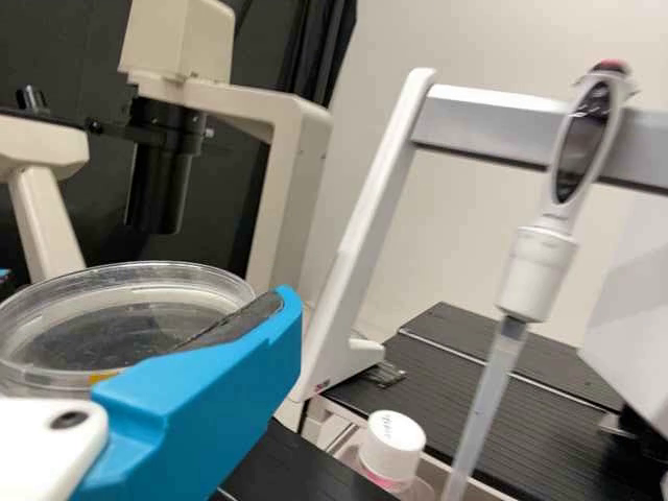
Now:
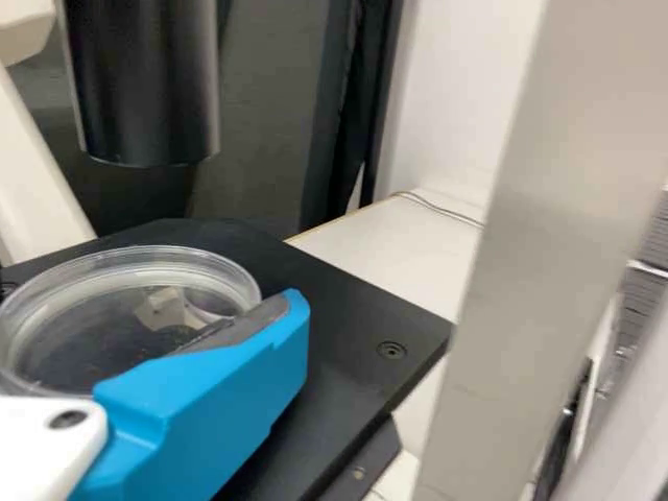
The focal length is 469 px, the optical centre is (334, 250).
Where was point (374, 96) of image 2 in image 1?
hidden
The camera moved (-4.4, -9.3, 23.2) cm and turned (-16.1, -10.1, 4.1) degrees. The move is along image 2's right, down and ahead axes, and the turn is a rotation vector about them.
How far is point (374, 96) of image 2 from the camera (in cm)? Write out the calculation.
In image 1: hidden, so can't triangulate
Estimated depth ≈ 82.0 cm
